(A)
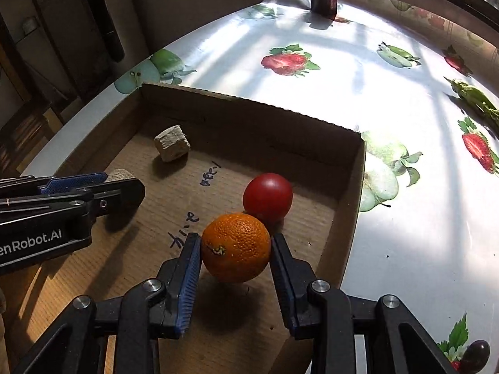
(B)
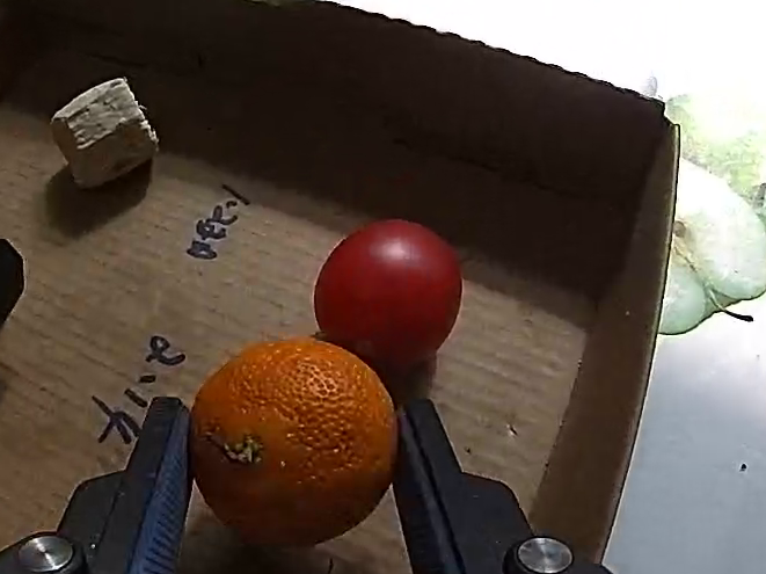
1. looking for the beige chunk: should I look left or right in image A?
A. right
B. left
B
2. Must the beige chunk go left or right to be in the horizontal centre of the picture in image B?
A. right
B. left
A
